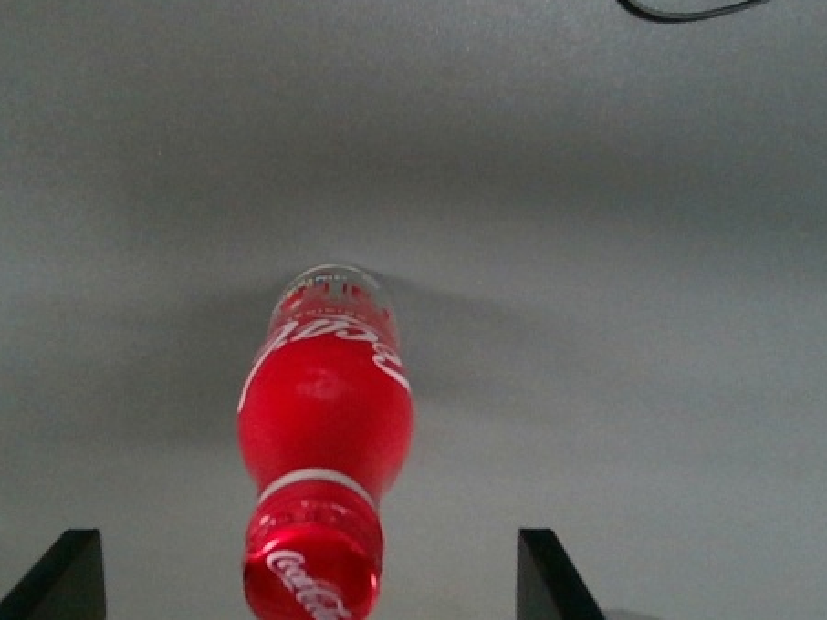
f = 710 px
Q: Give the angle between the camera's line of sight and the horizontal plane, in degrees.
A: Roughly 75°
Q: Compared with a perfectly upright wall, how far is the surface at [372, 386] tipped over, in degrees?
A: Roughly 25°
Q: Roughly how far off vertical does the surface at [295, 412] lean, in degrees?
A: Roughly 30°
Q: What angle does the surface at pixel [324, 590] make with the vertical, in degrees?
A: Roughly 83°
